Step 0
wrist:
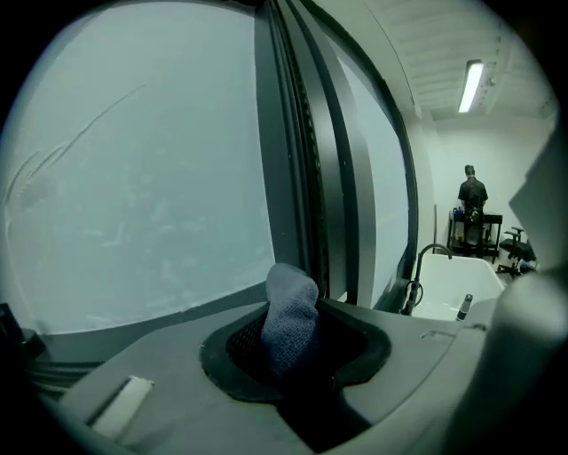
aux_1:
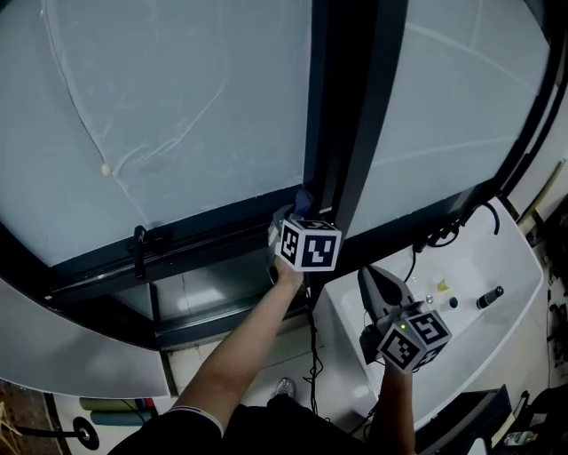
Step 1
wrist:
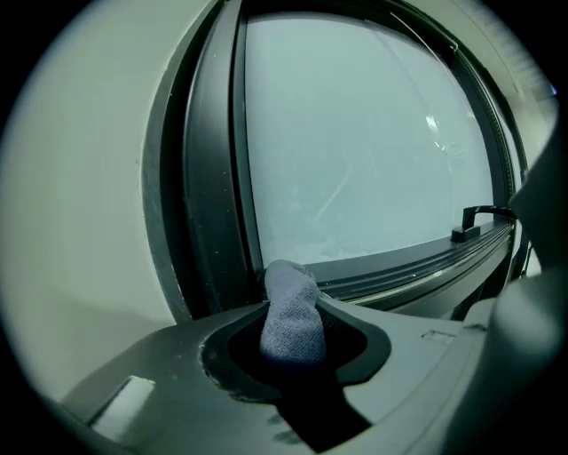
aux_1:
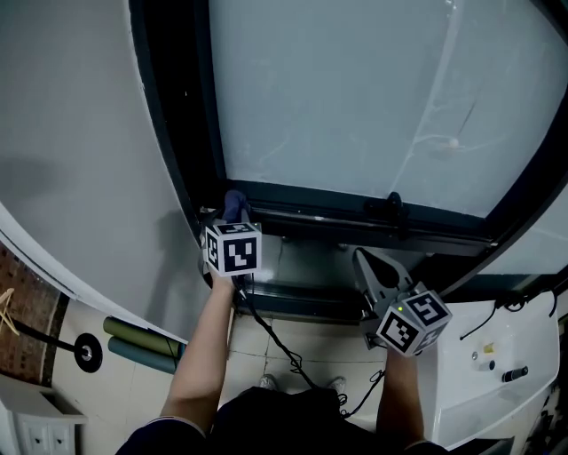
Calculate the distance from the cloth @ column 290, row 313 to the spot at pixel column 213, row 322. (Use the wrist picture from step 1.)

~4.5 cm

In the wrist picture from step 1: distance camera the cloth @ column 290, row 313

~7.5 cm

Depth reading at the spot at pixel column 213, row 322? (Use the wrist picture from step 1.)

~5.5 cm

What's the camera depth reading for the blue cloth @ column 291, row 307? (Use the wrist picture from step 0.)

~8.2 cm

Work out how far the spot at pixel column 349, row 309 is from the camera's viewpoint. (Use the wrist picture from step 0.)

~7.7 cm

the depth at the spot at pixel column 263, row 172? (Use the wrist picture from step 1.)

~17.1 cm

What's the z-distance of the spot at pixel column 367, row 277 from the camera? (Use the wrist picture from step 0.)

~15.6 cm

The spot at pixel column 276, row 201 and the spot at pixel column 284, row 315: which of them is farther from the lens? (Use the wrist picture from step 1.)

the spot at pixel column 276, row 201

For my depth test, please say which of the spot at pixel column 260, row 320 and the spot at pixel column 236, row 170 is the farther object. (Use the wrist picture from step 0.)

the spot at pixel column 236, row 170

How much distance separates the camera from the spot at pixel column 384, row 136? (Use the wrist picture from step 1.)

~15.8 cm

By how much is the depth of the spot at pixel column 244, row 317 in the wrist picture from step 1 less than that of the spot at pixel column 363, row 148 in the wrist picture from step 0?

7.6 cm

